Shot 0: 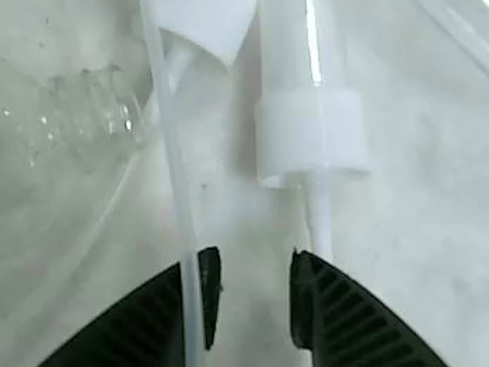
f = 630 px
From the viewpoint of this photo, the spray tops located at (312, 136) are five inches away.
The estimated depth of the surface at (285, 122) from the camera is five inches.
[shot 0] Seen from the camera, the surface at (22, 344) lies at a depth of five inches.
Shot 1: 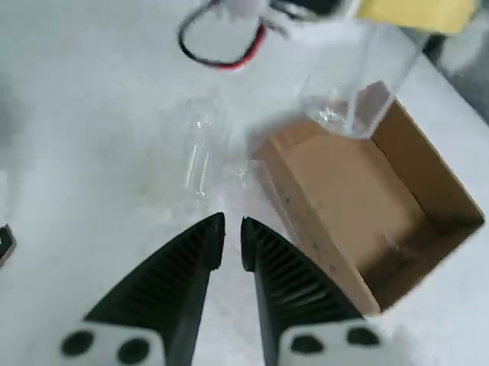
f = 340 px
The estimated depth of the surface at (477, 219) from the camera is twelve inches.
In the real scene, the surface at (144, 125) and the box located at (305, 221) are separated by six inches, point to point.
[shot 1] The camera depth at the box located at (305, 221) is eleven inches.
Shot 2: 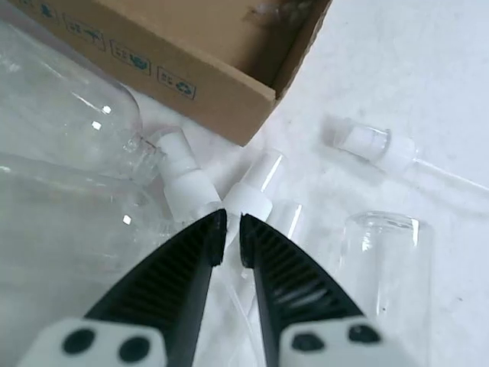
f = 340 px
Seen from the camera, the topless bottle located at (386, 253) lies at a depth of seven inches.
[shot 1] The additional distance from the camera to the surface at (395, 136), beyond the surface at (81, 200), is three inches.
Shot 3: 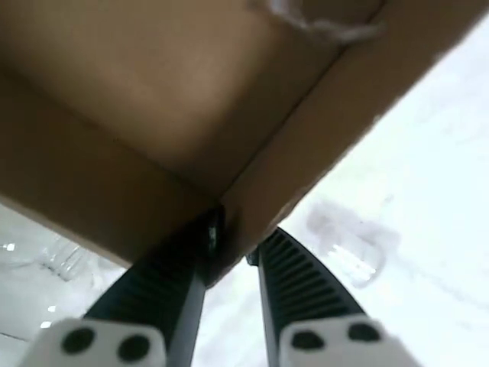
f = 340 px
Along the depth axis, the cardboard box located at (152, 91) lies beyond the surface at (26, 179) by one inch.
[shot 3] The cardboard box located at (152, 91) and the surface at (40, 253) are five inches apart.
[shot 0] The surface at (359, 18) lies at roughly five inches from the camera.
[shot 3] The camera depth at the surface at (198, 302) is four inches.
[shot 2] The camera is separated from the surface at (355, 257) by seven inches.
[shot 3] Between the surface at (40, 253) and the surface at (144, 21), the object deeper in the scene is the surface at (40, 253).
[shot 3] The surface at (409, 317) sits seven inches from the camera.
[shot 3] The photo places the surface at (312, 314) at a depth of three inches.
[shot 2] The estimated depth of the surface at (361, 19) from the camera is nine inches.
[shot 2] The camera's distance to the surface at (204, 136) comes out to seven inches.
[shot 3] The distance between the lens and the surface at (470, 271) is six inches.
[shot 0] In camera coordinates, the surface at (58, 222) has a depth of six inches.
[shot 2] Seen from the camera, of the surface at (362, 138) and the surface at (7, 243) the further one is the surface at (362, 138).
